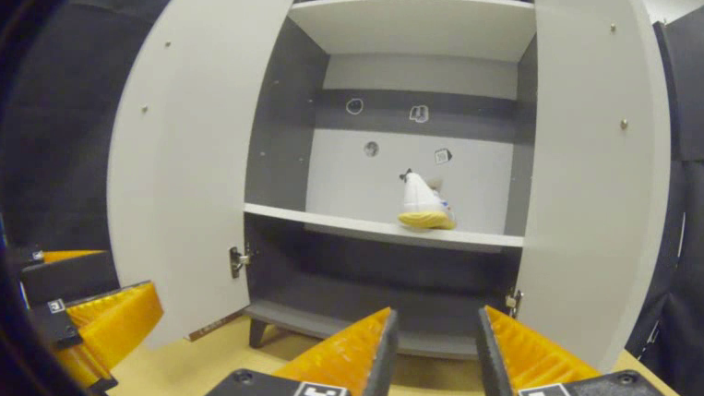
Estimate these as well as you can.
### What is the depth value of the point at <596, 216>?
Approximately 16.9 centimetres.

### Say the depth of the point at <414, 215>.
Approximately 37.3 centimetres.

### How far from the camera would you say the point at <214, 227> is?
Approximately 44.0 centimetres.

### Of the point at <401, 136> and the point at <268, 42>, which is a longer way from the camera?
The point at <401, 136>.

### Give an estimate of the distance between the point at <214, 227> and the point at <414, 215>.
Approximately 31.4 centimetres.

### Is the gap between the camera and the point at <650, 87> smaller than 7.2 centimetres?
Nope.

### What depth does the camera see the point at <559, 384> at?
Approximately 5.2 centimetres.

### Kindly provide the distance between the point at <650, 87> and the point at <559, 384>.
Approximately 19.3 centimetres.

